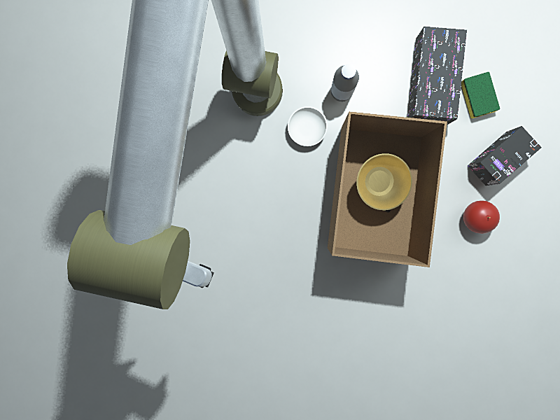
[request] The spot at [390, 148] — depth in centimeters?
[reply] 104.4
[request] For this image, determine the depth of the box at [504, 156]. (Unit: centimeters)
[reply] 95.9
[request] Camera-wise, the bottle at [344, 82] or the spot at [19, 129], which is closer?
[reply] bottle at [344, 82]
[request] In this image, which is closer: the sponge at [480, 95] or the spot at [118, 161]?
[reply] spot at [118, 161]
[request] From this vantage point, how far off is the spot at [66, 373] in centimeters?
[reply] 109.2
